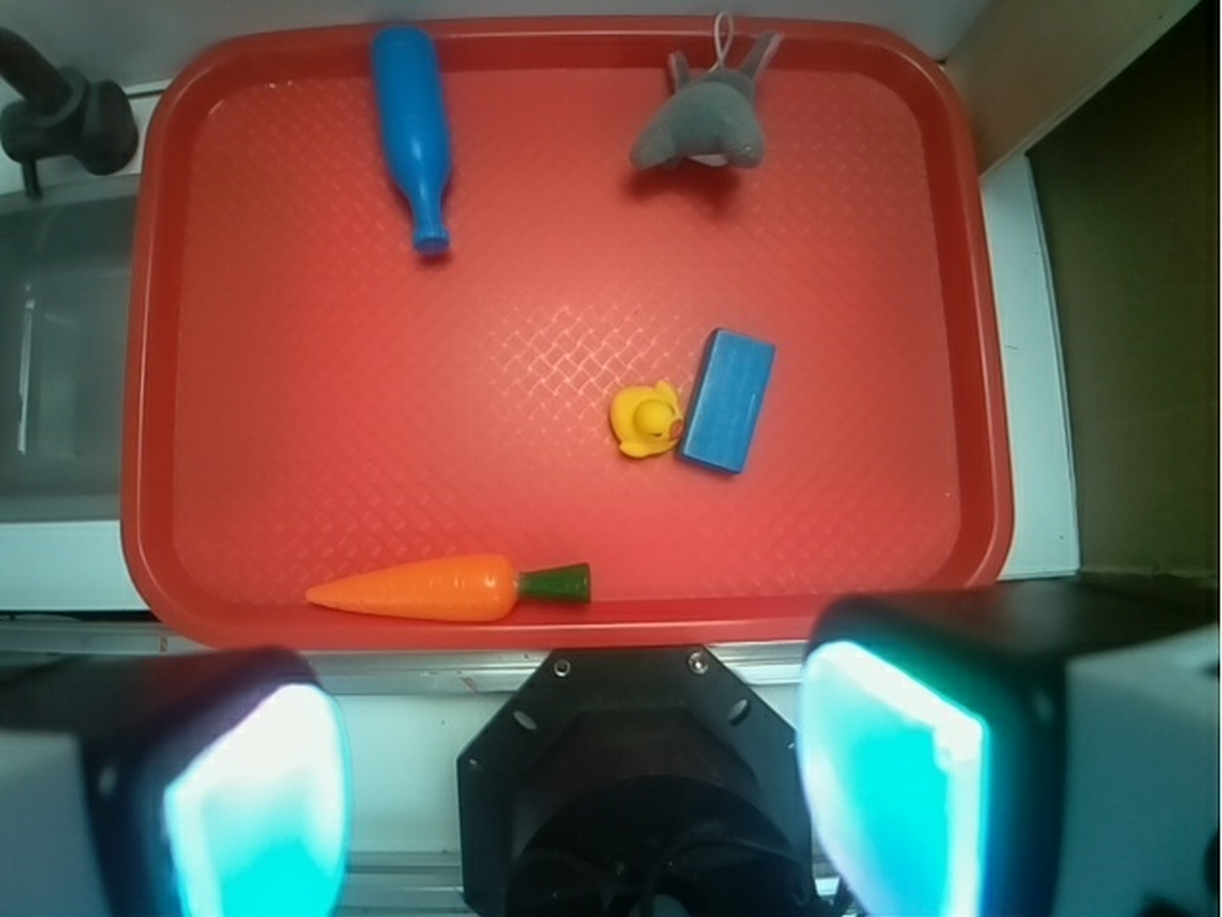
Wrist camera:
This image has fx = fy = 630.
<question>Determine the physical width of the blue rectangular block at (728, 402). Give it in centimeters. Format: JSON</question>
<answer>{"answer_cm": 3}</answer>
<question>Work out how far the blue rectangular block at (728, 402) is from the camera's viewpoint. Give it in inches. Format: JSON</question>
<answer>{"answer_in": 11}</answer>
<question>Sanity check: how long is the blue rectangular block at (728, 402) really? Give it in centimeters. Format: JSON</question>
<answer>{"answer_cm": 6}</answer>
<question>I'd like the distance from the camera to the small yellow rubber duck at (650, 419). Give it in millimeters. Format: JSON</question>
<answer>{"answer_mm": 278}</answer>
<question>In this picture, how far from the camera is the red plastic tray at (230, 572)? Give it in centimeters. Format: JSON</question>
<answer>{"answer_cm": 29}</answer>
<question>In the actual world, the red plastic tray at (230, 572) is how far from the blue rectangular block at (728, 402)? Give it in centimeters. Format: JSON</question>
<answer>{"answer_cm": 25}</answer>
